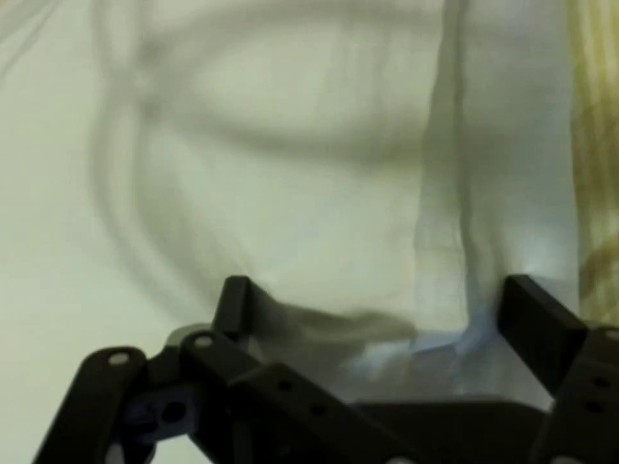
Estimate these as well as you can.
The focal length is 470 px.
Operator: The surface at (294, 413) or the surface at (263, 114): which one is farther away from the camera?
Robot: The surface at (263, 114).
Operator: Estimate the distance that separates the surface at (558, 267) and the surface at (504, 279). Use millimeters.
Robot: 19 mm.
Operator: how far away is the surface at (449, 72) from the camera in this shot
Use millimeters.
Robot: 153 mm.
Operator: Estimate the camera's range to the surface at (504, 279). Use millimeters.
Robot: 156 mm.
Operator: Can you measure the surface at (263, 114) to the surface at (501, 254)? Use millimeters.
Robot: 94 mm.
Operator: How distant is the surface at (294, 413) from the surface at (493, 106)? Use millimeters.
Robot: 119 mm.
